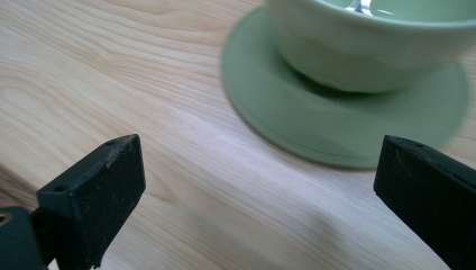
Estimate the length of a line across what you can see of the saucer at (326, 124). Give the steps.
Real span ~ 14.2 cm
Edges: (223, 66), (453, 132)
Span in the image = sqrt((453 - 223)**2 + (132 - 66)**2) = 239 px
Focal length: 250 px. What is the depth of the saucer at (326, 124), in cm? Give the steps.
Distance from the camera = focal length * real span / span in the image = 250 * 14.2 / 239 = 14.9 cm
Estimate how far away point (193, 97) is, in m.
0.158
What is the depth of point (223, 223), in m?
0.118
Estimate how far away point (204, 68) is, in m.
0.171
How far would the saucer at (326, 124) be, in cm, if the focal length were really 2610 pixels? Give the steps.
Distance from the camera = focal length * real span / span in the image = 2610 * 14.2 / 239 = 155.1 cm
